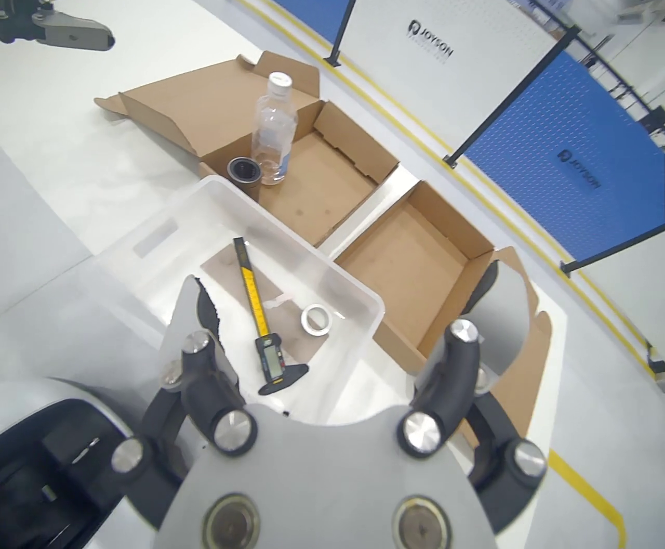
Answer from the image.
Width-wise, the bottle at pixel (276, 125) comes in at 5.9 cm.
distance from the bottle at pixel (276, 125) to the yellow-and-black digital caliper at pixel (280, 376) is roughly 35.2 cm
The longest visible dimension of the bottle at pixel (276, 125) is 17.9 cm.
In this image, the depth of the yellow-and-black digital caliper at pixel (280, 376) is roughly 33.0 cm.
